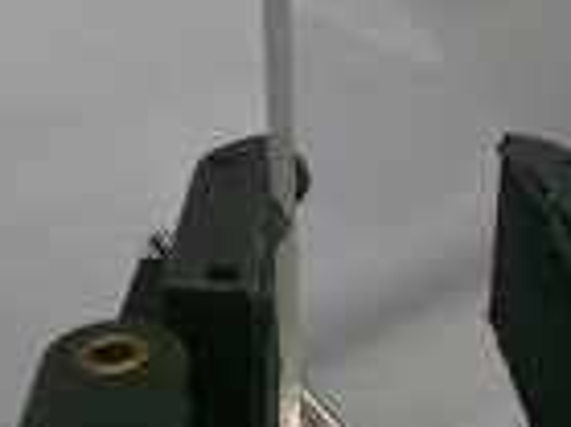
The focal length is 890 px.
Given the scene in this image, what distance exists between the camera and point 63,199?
0.176 m

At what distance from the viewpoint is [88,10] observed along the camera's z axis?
20.7cm

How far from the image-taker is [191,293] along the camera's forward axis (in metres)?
0.079

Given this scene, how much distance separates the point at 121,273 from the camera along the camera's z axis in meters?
0.169

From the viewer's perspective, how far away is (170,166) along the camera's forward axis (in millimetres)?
185
